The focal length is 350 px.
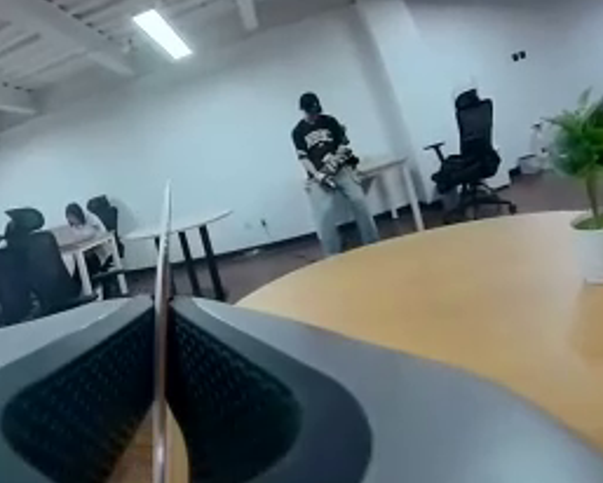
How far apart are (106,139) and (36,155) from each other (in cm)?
123.8

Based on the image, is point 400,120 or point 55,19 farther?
point 400,120

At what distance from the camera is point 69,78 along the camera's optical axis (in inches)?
151.06

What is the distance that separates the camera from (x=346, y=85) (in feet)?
13.689

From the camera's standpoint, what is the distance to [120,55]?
3.523 meters

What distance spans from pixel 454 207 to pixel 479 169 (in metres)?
0.655

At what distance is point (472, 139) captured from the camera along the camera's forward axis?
3.458 metres

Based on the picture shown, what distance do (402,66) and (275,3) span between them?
1747 millimetres

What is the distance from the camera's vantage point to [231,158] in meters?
4.260

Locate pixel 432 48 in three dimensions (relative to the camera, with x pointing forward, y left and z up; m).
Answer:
(4.130, -1.770, 2.236)

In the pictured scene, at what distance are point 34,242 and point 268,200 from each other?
292.6 centimetres

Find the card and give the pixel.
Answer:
[163,334]

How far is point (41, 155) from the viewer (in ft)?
13.351

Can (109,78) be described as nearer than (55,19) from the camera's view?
No

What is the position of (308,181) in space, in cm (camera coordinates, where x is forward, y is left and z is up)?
(334.0, -7.5, 53.8)

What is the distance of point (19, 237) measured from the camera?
167.7cm

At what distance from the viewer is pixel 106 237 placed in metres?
3.576
